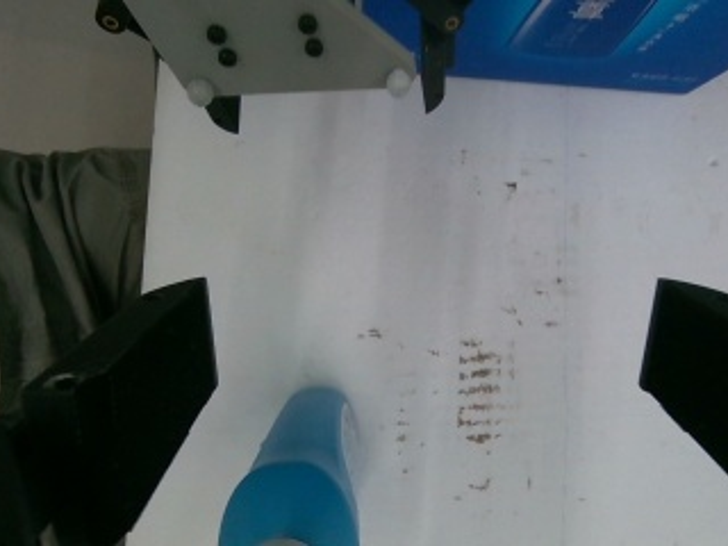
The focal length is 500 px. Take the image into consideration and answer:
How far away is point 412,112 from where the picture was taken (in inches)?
14.06

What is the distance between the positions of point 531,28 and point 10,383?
1.631 ft

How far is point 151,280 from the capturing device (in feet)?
1.161

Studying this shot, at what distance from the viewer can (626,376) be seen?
1.136 ft

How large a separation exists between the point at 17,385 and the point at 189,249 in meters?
0.231

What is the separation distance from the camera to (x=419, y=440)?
1.130ft

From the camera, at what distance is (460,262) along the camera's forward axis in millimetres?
351

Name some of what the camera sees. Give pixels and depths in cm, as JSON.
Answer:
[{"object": "blue dish soap bottle", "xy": [292, 478], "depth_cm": 18.6}]

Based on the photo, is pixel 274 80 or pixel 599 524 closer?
pixel 274 80

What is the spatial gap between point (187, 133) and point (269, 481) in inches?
10.45

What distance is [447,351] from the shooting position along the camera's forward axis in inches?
13.70

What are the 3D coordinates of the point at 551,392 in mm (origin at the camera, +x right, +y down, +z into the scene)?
(134, 85, 346)

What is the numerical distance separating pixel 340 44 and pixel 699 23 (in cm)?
25.0

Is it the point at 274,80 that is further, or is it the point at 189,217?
the point at 189,217

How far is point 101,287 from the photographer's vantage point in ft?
1.575

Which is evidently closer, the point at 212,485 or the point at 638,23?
the point at 638,23

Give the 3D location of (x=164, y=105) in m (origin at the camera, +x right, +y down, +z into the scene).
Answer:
(-0.143, -0.121, 0.360)

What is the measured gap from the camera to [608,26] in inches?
10.84
